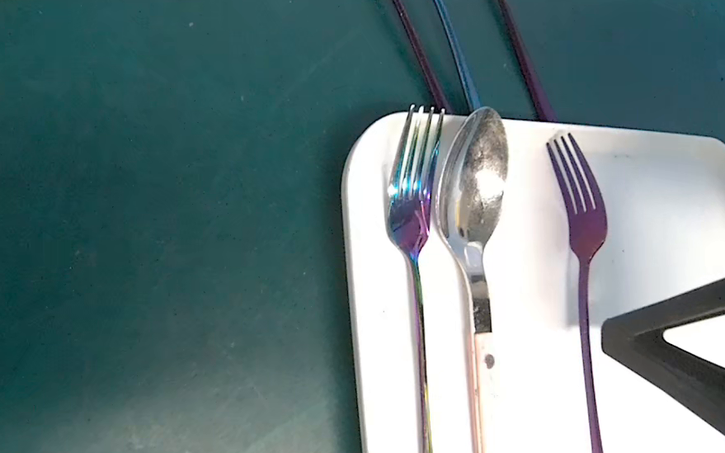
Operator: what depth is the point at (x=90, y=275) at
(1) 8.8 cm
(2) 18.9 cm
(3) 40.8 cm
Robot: 2
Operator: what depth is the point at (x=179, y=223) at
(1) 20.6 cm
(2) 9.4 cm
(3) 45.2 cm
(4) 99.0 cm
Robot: 1
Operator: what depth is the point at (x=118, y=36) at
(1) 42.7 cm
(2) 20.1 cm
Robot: 2
